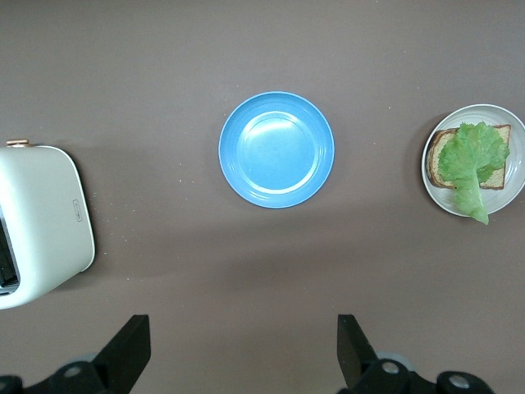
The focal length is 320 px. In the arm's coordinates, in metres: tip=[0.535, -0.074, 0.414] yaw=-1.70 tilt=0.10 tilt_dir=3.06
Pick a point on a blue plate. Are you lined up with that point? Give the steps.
Blue plate: pixel (276, 143)
Where the gripper would land: (258, 193)
Gap right in the picture ≈ 0.032 m
Gap up in the picture ≈ 0.087 m
Picture right, in the arm's axes = (cos(yaw), sin(yaw)) = (cos(-1.70), sin(-1.70)) = (-0.129, -0.992)
Picture up, in the arm's axes = (-sin(yaw), cos(yaw)) = (0.992, -0.129)
Move = gap right × picture right + gap up × picture up = 0.032 × (-0.129, -0.992) + 0.087 × (0.992, -0.129) = (0.082, -0.043) m
Goal = tip + move = (0.535, -0.074) + (0.082, -0.043) = (0.617, -0.117) m
Distance to move = √(0.082² + (-0.043)²) = 0.093 m
Lined up (within 0.02 m)? 0.093 ≥ 0.02, so no
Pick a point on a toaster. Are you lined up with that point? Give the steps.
Toaster: pixel (46, 233)
Where the gripper would land: (258, 193)
Gap right in the picture ≈ -0.303 m
Gap up in the picture ≈ -0.033 m
Picture right, in the arm's axes = (cos(yaw), sin(yaw)) = (cos(-1.70), sin(-1.70)) = (-0.129, -0.992)
Picture up, in the arm's axes = (-sin(yaw), cos(yaw)) = (0.992, -0.129)
Move = gap right × picture right + gap up × picture up = -0.303 × (-0.129, -0.992) + (-0.033) × (0.992, -0.129) = (0.006, 0.305) m
Goal = tip + move = (0.535, -0.074) + (0.006, 0.305) = (0.541, 0.231) m
Distance to move = √(0.006² + 0.305²) = 0.305 m
Lined up (within 0.02 m)? 0.305 ≥ 0.02, so no
